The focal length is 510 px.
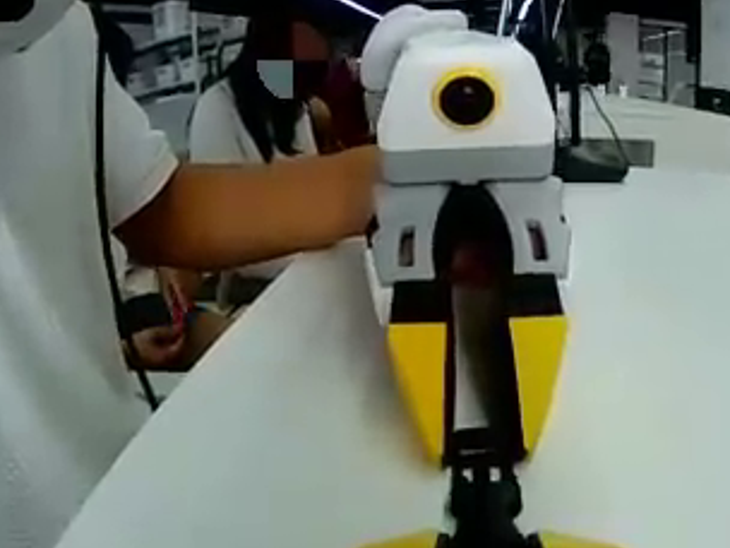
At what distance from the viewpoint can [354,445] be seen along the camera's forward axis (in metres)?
0.17

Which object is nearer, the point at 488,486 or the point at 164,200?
the point at 488,486

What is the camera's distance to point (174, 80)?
16.937ft

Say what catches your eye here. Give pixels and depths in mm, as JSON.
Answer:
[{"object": "buckle", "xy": [483, 481], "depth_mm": 135}]

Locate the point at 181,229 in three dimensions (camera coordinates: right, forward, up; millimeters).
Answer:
(-152, 392, 37)

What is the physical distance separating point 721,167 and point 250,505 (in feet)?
7.29

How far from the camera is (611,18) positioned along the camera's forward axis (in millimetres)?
4862

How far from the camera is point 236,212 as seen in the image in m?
0.39

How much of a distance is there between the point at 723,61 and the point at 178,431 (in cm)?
519.2

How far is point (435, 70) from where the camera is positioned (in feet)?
0.61

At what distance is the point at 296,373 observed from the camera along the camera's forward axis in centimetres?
22.8

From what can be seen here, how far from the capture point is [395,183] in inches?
8.26

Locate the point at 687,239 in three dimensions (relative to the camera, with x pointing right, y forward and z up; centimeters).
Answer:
(24.4, 32.8, 3.1)

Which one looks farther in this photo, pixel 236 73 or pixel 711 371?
pixel 236 73

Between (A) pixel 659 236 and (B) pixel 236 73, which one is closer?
(A) pixel 659 236

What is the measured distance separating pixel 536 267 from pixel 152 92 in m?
6.07

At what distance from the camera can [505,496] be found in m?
0.13

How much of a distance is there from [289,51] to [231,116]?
0.701ft
